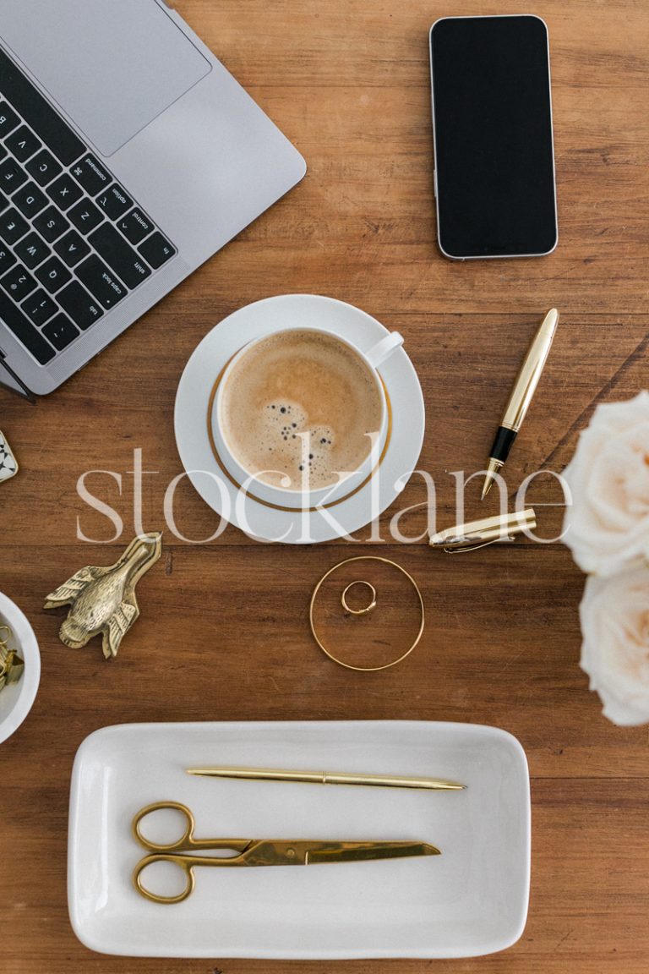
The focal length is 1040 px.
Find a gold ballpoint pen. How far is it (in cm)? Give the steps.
Pixel: (327, 777)
Edges: (187, 769), (465, 785)
Size in the image = sqrt((465 - 187)^2 + (785 - 769)^2) = 278 px
Actual size ≈ 16.5 cm
Distance from the camera = focal length * actual size / size in the image = 1040 * 16.5 / 278 = 61.7 cm
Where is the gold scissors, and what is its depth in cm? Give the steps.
Pixel: (253, 851)
Edges: (145, 848), (437, 851)
Size in the image = sqrt((437 - 145)^2 + (851 - 848)^2) = 292 px
Actual size ≈ 17.2 cm
Distance from the camera = focal length * actual size / size in the image = 1040 * 17.2 / 292 = 61.3 cm
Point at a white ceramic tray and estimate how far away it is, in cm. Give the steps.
Pixel: (306, 896)
Edges: (72, 841), (527, 841)
Size in the image = 527 - 72 = 455 px
Actual size ≈ 27.0 cm
Distance from the camera = focal length * actual size / size in the image = 1040 * 27.0 / 455 = 61.7 cm
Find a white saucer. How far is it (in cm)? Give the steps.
Pixel: (248, 505)
Edges: (213, 329), (379, 512)
Size in the image = sqrt((379 - 213)^2 + (512 - 329)^2) = 247 px
Actual size ≈ 14.7 cm
Distance from the camera = focal length * actual size / size in the image = 1040 * 14.7 / 247 = 61.9 cm
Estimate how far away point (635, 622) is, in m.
0.53
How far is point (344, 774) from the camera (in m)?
0.62
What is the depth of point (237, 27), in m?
0.64
